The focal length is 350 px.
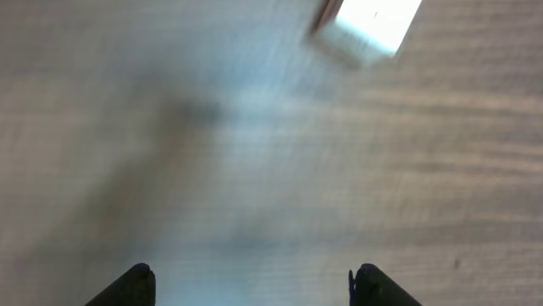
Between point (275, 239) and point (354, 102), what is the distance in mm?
79

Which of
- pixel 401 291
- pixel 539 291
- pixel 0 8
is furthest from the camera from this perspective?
pixel 539 291

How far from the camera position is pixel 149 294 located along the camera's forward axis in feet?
0.29

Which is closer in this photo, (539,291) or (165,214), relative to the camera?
(165,214)

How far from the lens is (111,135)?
6.16 inches

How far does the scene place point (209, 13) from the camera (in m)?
0.16

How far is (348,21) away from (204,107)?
73mm

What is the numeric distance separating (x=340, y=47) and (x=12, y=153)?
6.25 inches

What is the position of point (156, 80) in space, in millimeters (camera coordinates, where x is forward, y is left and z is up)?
(159, 53, 34)

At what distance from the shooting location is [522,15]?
195 mm

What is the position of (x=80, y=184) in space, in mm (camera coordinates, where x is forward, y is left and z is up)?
(155, 88, -15)

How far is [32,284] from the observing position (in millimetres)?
154

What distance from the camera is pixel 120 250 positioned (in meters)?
0.16

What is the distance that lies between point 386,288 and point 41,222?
15.1 cm

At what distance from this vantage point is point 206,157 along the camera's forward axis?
6.55 inches

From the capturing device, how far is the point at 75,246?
157 millimetres

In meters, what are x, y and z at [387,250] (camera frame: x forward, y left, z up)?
(0.190, -0.062, -0.052)

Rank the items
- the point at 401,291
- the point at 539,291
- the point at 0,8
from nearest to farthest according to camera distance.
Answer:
the point at 401,291, the point at 0,8, the point at 539,291

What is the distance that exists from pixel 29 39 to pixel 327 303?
0.19 m

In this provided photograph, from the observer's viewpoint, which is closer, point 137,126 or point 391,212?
point 137,126

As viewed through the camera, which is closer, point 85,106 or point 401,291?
point 401,291

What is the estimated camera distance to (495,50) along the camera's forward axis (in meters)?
0.19

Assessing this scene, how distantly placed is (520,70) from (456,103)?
42 millimetres
